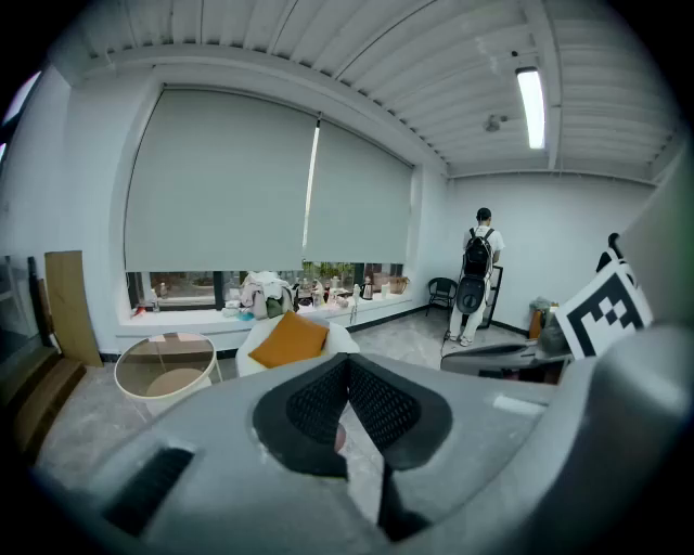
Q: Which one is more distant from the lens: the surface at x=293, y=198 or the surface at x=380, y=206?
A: The surface at x=380, y=206.
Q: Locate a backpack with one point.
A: x=476, y=270
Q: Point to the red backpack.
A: I don't see any red backpack in this image.
